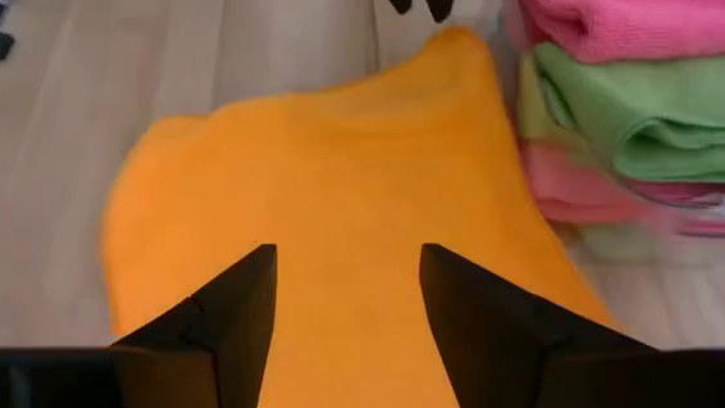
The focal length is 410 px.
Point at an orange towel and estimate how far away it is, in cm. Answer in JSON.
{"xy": [360, 171], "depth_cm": 30.4}
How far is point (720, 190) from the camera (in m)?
0.22
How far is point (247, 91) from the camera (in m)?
0.34
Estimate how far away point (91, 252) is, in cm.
27.4
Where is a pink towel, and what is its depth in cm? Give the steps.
Position in the image: (579, 198)
Edge pixels: (560, 221), (592, 169)
Apparent span = sqrt((592 - 560)**2 + (221 - 169)**2) = 61 px
Physical span ~ 3.6 cm
Depth = focal length * physical span / apparent span = 410 * 3.6 / 61 = 24.2 cm
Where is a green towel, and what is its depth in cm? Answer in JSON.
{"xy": [644, 108], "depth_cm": 20.9}
